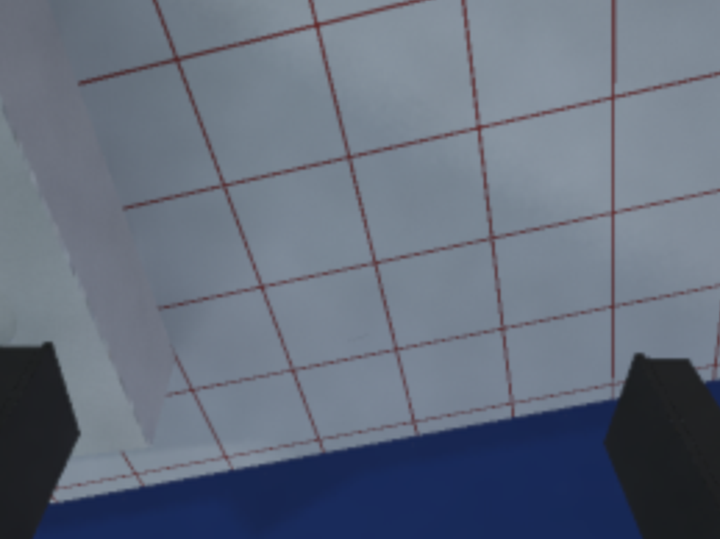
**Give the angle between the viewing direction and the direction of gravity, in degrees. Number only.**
34

